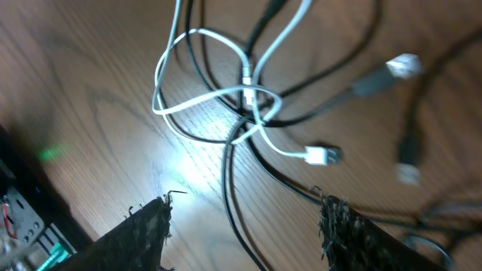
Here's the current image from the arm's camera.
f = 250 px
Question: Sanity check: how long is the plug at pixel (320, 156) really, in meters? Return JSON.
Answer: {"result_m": 0.029}

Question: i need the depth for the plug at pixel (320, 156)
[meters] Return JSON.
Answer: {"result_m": 0.203}

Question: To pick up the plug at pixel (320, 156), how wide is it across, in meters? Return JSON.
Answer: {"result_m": 0.016}

